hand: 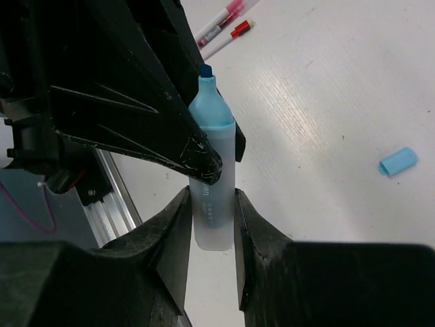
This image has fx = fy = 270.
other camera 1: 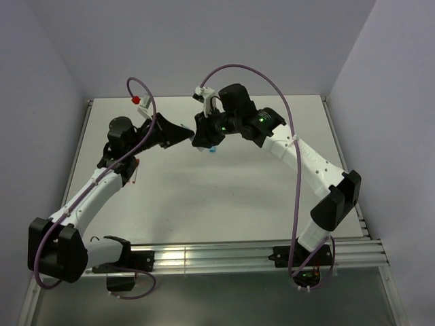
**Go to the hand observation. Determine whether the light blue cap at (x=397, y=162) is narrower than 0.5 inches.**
no

